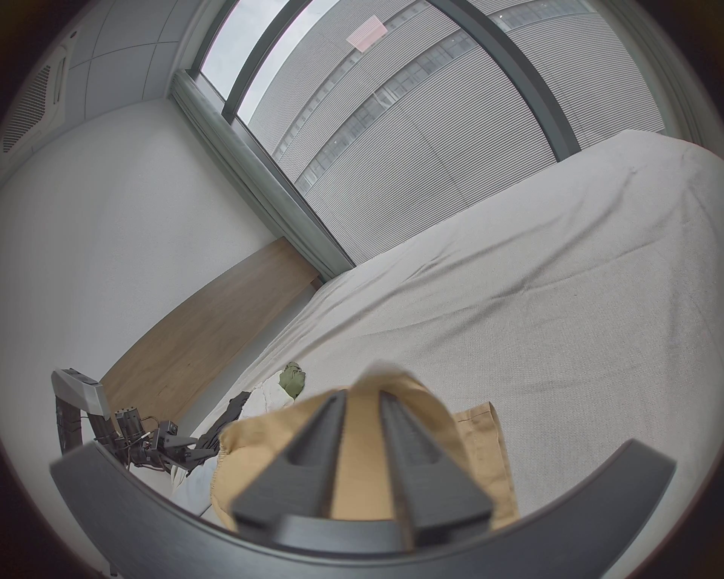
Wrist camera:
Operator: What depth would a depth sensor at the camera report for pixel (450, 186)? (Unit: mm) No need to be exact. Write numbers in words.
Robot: Eight hundred forty-two millimetres.
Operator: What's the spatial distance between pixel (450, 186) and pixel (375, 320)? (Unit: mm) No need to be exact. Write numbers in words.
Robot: Eight hundred one millimetres.
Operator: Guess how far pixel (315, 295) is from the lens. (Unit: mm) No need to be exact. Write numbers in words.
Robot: One thousand two hundred seventy-five millimetres.
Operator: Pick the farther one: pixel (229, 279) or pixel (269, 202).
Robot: Pixel (269, 202).
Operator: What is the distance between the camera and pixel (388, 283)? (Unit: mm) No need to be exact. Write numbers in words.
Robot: Six hundred eight millimetres.
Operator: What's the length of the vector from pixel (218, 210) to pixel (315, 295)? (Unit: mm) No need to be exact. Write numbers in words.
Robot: Eight hundred ninety-six millimetres.
